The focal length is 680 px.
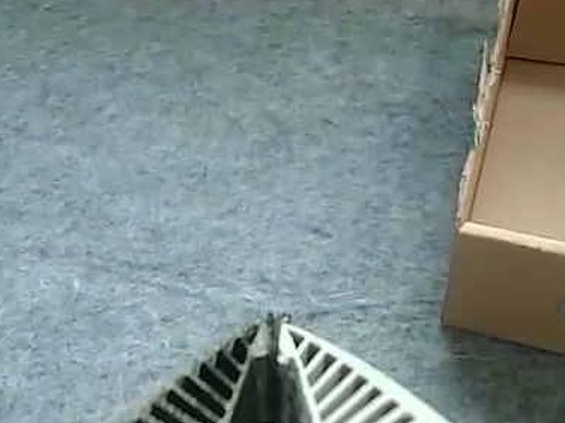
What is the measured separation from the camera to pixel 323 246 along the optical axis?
0.248 meters

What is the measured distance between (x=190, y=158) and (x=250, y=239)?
5.3 cm

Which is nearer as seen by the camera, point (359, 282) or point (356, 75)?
point (359, 282)

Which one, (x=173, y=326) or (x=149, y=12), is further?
(x=149, y=12)

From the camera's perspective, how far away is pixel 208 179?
276 millimetres

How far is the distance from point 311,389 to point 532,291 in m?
0.107

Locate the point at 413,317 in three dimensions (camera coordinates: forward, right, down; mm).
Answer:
(225, 44, 36)

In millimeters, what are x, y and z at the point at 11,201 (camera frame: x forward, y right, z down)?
(277, -108, -4)

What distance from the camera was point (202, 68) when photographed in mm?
325

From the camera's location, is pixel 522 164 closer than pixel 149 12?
Yes

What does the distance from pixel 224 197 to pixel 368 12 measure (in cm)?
13.8

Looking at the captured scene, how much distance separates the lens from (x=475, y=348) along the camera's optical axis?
21.4 centimetres

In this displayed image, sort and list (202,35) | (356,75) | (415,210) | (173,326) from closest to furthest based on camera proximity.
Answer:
(173,326), (415,210), (356,75), (202,35)

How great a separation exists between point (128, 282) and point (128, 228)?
2.6 cm

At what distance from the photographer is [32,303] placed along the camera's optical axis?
24.3 centimetres

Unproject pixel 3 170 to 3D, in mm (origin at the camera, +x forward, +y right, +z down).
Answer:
(290, -116, -17)

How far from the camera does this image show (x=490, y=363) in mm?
210

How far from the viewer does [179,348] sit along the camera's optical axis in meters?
0.225

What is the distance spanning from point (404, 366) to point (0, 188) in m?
0.179

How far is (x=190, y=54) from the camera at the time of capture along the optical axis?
1.092ft

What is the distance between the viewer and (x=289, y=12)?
35.0 centimetres

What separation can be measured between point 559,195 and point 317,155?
96 mm

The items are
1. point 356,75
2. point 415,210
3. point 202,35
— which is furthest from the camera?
point 202,35
